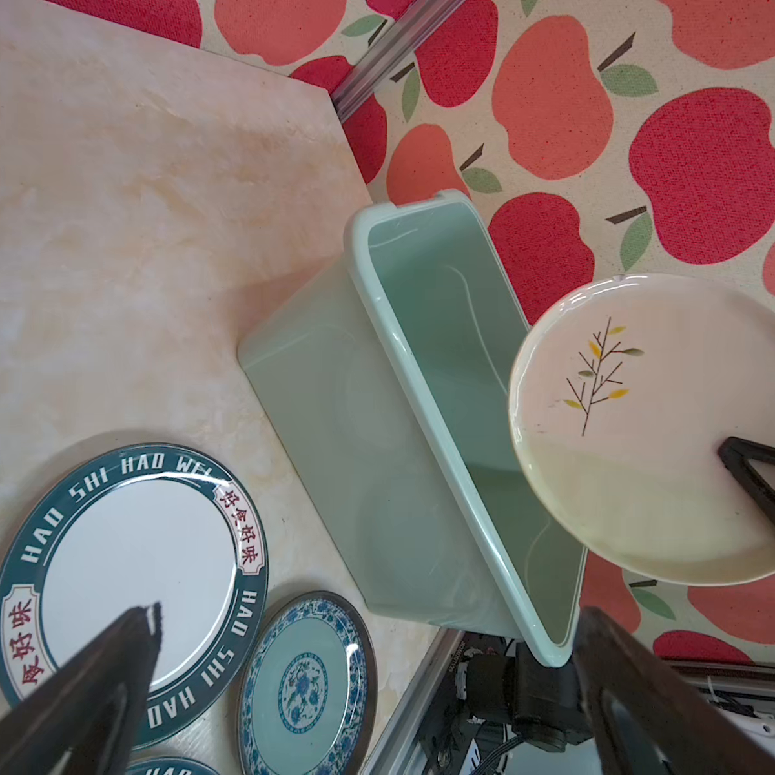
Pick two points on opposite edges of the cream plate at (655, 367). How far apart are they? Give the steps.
True size ≈ 20.3 cm
Opposite edges: (599, 554), (749, 297)
Size in pixels = sqrt((749 - 599)^2 + (554 - 297)^2) = 298 px
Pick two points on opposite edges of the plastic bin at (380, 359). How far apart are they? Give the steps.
True size ≈ 29.5 cm
Opposite edges: (345, 256), (516, 637)
Size in pixels = sqrt((516 - 345)^2 + (637 - 256)^2) = 418 px
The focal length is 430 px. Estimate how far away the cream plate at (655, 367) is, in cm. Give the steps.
Distance = focal length * true size / size in pixels = 430 * 20.3 / 298 = 29.3 cm
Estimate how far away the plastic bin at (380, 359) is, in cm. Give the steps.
Distance = focal length * true size / size in pixels = 430 * 29.5 / 418 = 30.3 cm
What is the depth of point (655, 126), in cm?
53.0
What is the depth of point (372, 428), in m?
0.350
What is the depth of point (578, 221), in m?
0.605
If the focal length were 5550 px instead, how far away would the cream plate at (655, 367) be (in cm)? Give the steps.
Distance = focal length * true size / size in pixels = 5550 * 20.3 / 298 = 378.1 cm
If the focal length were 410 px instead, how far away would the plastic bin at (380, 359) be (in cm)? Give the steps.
Distance = focal length * true size / size in pixels = 410 * 29.5 / 418 = 28.9 cm
